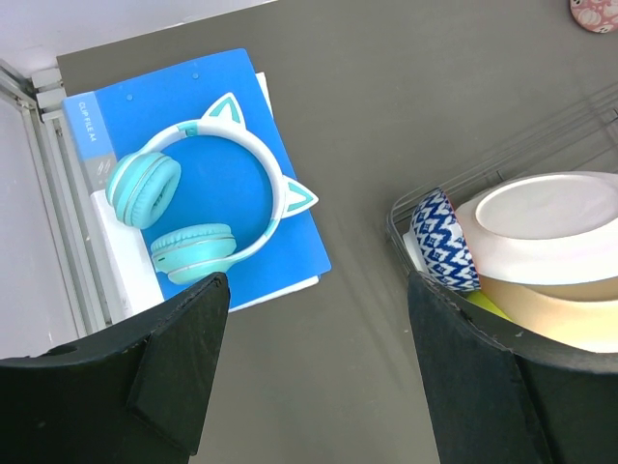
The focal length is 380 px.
how long is the thing, the blue-and-white patterned bowl at pixel 436,227
[cm]
Answer:
10.1
Report the point-to-point distance between the blue-and-white patterned bowl at pixel 436,227 and the teal headphones at pixel 142,183. [cm]
Answer:
30.1
